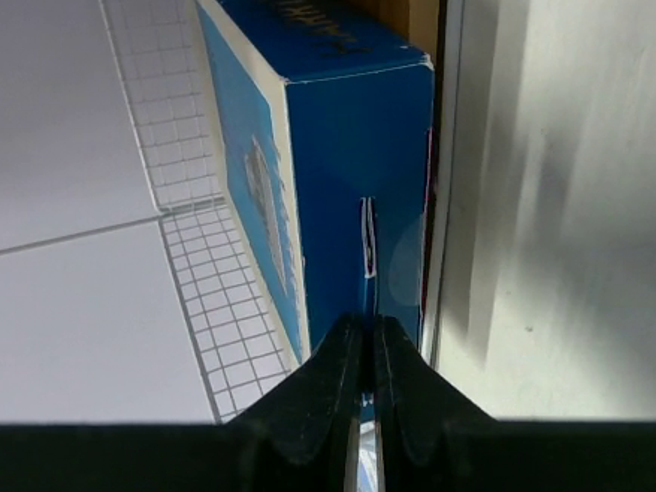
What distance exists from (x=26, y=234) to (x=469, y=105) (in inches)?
12.31

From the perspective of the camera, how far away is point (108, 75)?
0.33 metres

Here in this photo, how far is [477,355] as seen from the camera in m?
0.19

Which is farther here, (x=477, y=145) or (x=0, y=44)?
(x=0, y=44)

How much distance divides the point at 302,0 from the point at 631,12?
0.336 feet

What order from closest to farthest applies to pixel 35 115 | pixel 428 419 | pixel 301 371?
pixel 428 419
pixel 301 371
pixel 35 115

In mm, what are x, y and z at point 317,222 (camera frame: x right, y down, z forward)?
(-2, -6, 140)

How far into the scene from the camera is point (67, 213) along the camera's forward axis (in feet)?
1.22

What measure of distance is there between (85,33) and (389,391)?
0.955ft

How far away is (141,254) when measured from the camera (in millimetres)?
410

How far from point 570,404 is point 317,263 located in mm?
75

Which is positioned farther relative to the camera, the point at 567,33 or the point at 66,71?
the point at 66,71

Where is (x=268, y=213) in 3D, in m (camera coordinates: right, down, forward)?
(-0.018, -0.010, 0.181)

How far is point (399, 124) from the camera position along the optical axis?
13.3cm

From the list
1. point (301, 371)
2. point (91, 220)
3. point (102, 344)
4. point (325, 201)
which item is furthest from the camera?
point (102, 344)

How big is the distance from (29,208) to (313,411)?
332 mm

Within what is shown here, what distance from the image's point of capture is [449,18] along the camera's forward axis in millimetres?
151

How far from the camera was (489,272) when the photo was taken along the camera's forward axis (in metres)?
0.17

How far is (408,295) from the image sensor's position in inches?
6.24

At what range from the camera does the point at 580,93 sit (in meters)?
0.12

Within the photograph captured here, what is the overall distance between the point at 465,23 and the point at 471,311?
0.09 m

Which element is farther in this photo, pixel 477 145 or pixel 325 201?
pixel 477 145

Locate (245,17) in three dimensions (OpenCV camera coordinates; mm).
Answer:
(-22, -62, 162)
